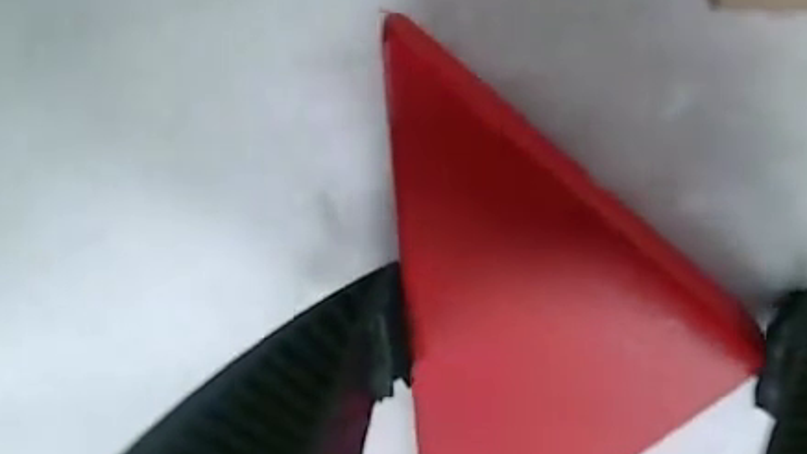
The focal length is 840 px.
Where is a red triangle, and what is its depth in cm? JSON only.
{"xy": [571, 336], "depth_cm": 12.6}
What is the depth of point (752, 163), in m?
0.124
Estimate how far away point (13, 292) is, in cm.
13.9
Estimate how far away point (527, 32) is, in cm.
11.5
